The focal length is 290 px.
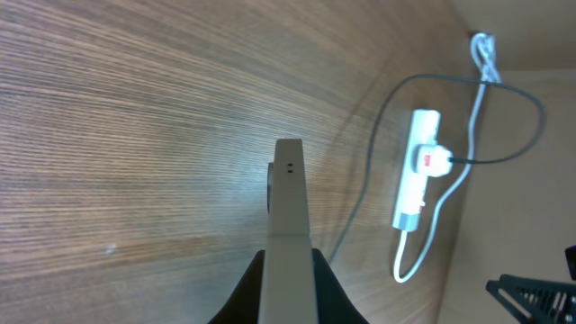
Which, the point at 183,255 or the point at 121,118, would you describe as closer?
the point at 121,118

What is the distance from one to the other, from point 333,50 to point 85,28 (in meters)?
0.228

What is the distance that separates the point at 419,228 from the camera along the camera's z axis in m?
0.587

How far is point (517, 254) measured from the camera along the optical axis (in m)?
0.698

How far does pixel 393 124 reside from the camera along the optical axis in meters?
0.437

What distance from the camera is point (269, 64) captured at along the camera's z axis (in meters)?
0.260

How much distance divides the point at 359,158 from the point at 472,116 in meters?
0.483

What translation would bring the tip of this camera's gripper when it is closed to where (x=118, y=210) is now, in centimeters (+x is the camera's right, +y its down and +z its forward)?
(-11.3, -0.2, 9.9)

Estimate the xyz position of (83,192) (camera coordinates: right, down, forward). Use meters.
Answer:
(-0.127, 0.018, 0.178)

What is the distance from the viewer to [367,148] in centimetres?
39.6

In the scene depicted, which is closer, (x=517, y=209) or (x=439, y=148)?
(x=439, y=148)

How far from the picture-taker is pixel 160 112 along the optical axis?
202mm

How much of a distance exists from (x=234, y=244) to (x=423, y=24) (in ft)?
1.403

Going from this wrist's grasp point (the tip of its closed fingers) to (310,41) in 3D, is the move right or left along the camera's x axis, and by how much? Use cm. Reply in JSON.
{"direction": "right", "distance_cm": 2.2}

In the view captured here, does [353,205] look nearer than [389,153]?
Yes

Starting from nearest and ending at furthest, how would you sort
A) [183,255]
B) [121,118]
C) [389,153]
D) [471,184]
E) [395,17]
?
[121,118]
[183,255]
[395,17]
[389,153]
[471,184]

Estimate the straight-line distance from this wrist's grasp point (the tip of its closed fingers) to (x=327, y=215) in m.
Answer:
0.268

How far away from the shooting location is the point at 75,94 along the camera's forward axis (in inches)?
6.60

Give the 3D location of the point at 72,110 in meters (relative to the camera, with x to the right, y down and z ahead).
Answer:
(-0.126, -0.031, 0.168)

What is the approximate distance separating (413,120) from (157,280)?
0.429 m

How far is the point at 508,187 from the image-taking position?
2.350 ft

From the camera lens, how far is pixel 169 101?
0.674 feet

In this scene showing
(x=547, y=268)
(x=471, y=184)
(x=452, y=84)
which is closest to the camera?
(x=452, y=84)

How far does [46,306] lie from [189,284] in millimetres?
93

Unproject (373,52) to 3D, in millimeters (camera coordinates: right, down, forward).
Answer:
(107, -139, 367)

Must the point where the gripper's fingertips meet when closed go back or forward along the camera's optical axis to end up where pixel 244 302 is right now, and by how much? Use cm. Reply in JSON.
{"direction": "back", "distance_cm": 3.2}

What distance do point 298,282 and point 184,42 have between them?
0.631 ft
